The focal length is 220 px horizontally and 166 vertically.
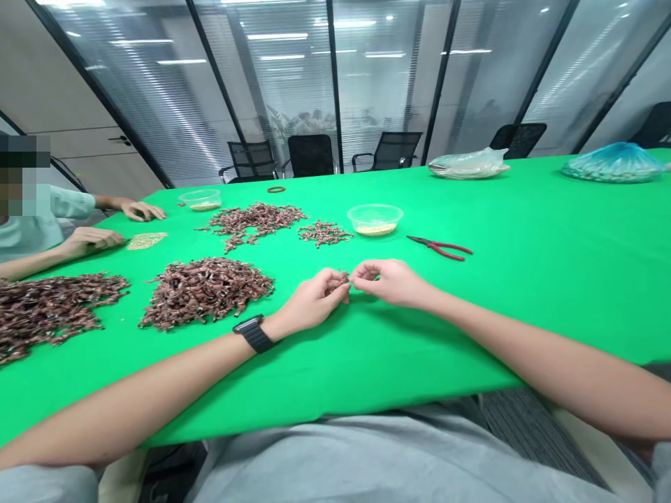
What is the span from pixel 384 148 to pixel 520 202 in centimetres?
191.9

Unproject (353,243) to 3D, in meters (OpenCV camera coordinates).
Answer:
(0.045, -0.027, 0.533)

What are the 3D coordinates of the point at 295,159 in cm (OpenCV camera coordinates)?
(-39.7, -121.0, 218.5)

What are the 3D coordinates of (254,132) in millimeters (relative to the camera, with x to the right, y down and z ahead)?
(-1171, -2305, 3206)

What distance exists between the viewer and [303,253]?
1.683ft

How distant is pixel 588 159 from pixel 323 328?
1.212 metres

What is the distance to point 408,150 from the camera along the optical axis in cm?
215.6

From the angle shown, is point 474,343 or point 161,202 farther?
point 161,202

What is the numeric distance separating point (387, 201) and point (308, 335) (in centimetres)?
64.7

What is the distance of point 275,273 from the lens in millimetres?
462

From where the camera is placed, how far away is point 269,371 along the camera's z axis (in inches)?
10.84

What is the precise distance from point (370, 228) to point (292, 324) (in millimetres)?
373

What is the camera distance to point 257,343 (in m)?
0.280

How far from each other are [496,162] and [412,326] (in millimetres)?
980

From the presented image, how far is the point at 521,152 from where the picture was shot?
5.211 ft

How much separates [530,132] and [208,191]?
2095 millimetres

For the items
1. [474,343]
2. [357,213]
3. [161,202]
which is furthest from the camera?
[161,202]

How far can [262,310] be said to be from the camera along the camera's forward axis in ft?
1.240

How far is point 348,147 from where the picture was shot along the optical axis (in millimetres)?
4166

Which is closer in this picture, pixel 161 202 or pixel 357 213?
pixel 357 213

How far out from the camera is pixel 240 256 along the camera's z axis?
20.79 inches

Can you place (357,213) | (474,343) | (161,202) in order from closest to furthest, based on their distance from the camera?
(474,343)
(357,213)
(161,202)
